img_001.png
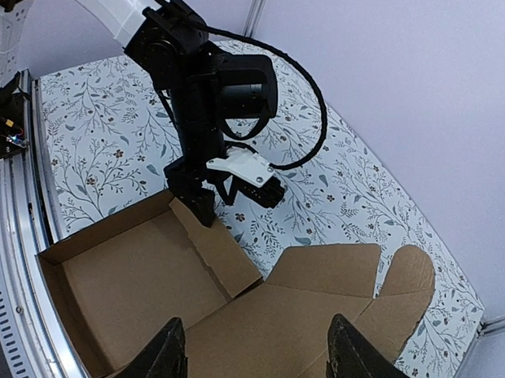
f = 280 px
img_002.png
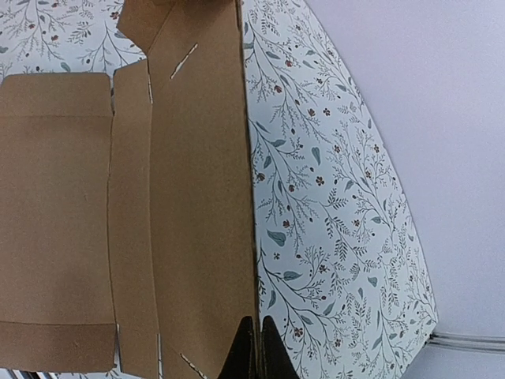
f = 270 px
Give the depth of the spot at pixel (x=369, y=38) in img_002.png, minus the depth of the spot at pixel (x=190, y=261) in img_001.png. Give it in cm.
7.2 centimeters.
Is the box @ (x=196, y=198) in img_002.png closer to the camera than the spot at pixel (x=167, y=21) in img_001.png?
Yep.
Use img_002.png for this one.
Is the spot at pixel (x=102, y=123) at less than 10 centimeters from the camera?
Nope.
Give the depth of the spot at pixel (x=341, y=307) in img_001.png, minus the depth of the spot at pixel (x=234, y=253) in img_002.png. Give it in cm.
10.7 centimeters.
